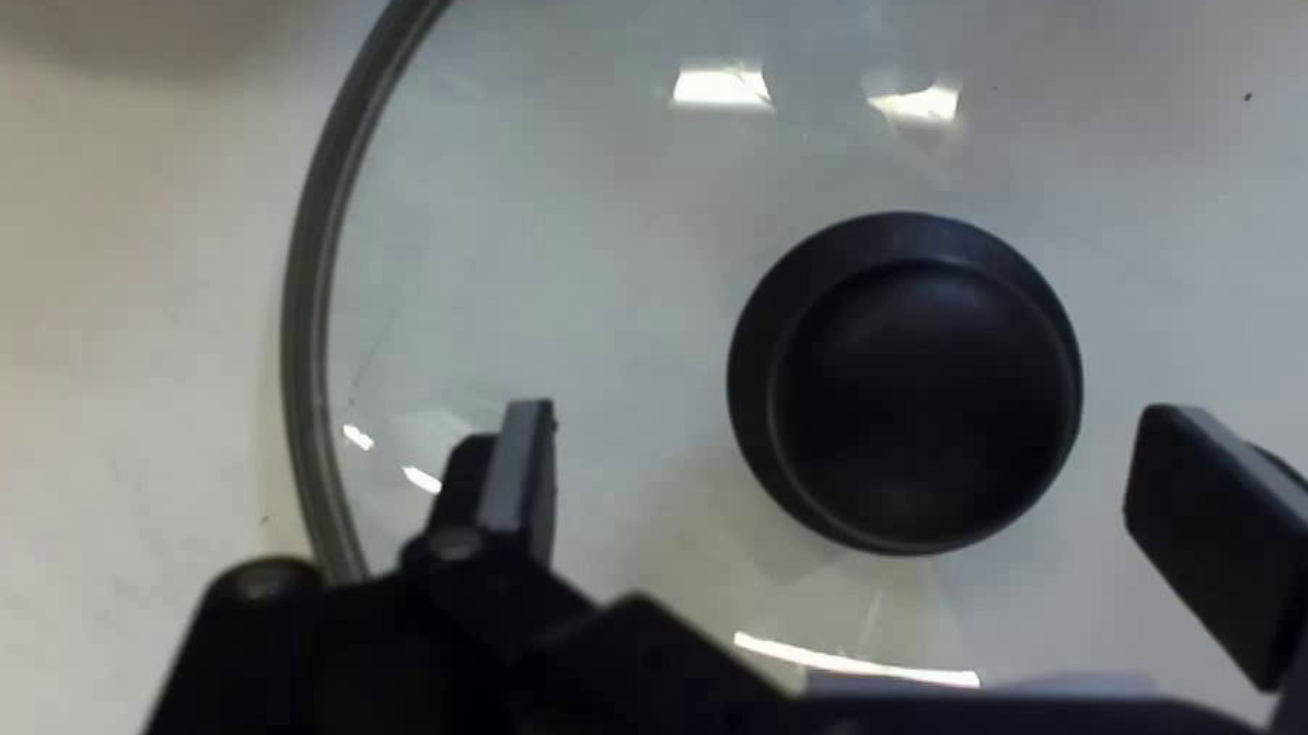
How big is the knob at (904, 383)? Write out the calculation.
Physical span ≈ 6.1 cm
Edge pixels: (780, 259), (1029, 508)
Span in pixels = √((1029 - 780)² + (508 - 259)²) = 352 px
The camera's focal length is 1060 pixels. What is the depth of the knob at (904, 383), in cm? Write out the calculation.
Depth = focal length × physical span / span in pixels = 1060 × 6.1 / 352 = 18.4 cm
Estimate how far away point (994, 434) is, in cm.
17.5
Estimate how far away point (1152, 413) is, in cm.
15.8
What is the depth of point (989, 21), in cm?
21.6
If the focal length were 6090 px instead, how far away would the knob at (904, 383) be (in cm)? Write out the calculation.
Depth = focal length × physical span / span in pixels = 6090 × 6.1 / 352 = 105.5 cm
